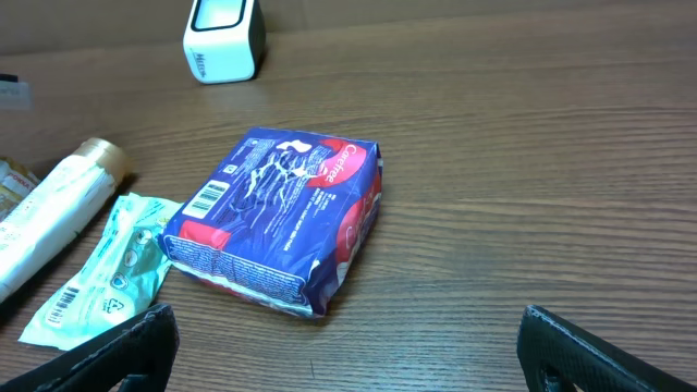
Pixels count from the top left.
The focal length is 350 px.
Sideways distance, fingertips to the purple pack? Left by 4.9 cm
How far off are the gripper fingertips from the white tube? Approx. 30.6 cm
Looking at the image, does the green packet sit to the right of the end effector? No
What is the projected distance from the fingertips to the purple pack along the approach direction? Approx. 11.4 cm
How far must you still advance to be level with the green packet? Approx. 11.1 cm
